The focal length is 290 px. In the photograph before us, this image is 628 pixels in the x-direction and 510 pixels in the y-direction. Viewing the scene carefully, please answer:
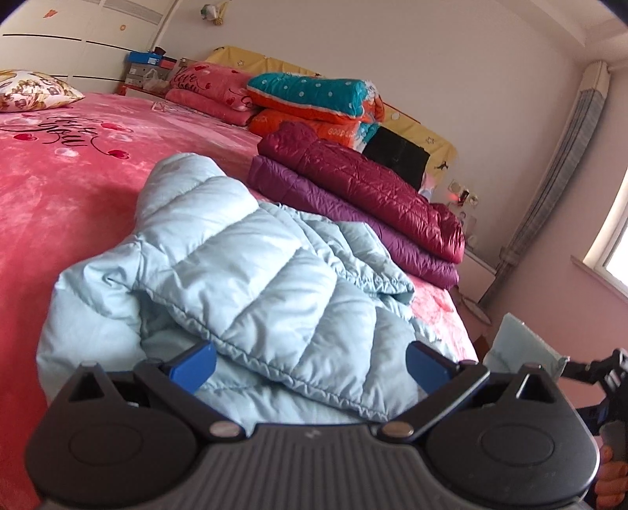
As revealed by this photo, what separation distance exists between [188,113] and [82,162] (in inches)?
43.26

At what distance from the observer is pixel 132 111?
74.7 cm

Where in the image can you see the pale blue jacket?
(243, 266)

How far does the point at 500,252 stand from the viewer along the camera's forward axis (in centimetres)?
165.6

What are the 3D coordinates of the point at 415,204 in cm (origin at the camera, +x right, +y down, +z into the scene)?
(20.8, -14.5, 55.8)

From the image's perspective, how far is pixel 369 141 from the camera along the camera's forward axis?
145.4 centimetres

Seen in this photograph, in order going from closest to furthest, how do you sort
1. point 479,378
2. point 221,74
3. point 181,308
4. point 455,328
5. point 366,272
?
point 479,378 → point 181,308 → point 366,272 → point 455,328 → point 221,74

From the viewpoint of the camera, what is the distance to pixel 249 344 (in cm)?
15.0

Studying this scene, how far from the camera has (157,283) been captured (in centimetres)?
14.3

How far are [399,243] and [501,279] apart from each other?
151.1 centimetres

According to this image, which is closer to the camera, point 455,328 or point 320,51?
point 455,328

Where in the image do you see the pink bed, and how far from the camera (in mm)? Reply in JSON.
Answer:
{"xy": [71, 188], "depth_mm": 241}

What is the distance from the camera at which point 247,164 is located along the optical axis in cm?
70.0

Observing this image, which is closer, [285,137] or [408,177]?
[285,137]

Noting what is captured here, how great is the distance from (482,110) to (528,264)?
1070mm

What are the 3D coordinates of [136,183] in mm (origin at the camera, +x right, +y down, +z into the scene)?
(-240, -125, 331)

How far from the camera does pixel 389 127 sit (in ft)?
5.37

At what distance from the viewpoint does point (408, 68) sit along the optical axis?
1519 millimetres

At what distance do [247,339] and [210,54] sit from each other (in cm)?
238.7
